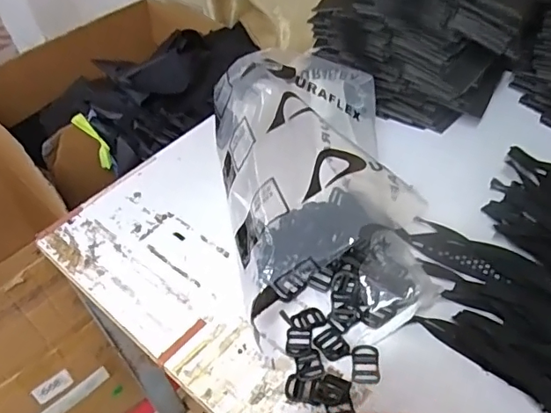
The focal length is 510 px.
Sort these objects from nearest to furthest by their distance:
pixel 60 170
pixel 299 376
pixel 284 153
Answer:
1. pixel 299 376
2. pixel 284 153
3. pixel 60 170

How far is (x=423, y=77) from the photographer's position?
26.69 inches

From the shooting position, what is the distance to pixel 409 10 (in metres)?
0.63

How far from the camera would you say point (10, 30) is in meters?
2.25

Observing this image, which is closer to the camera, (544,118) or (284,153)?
(284,153)

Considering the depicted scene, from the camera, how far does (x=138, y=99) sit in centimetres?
97.8

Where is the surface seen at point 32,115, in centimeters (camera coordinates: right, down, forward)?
(-66.2, -24.8, 139.6)

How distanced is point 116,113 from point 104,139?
82 mm

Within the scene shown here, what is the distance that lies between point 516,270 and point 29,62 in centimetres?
124.7

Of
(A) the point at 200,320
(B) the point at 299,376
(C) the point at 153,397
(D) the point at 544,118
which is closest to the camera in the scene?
(B) the point at 299,376

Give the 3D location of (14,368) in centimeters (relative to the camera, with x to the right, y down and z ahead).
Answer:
(-46.4, 28.9, 91.3)

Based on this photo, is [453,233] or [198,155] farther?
[198,155]

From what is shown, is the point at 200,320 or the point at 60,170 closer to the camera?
the point at 200,320

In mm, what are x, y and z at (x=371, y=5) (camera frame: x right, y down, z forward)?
(122, -258, 658)

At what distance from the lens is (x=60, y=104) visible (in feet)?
4.77

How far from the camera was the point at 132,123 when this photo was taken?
3.225 feet

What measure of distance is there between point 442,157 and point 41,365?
0.79 meters

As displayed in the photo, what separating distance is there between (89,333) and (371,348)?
0.66 metres

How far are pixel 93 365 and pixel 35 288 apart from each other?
25.5 centimetres

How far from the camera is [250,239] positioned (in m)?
0.51

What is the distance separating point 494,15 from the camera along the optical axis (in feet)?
2.01

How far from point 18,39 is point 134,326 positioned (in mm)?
2165

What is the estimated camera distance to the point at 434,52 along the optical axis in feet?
2.14
